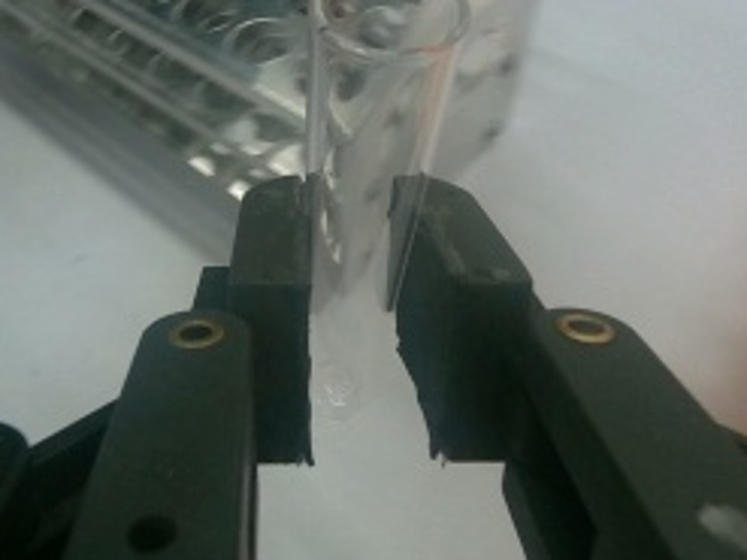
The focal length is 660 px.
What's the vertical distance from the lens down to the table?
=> Approximately 7.3 inches
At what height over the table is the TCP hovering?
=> Approximately 3.5 inches
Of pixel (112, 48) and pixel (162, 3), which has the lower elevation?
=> Pixel (112, 48)
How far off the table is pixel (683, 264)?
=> Approximately 0.0 inches
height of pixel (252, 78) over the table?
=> Approximately 2.8 inches
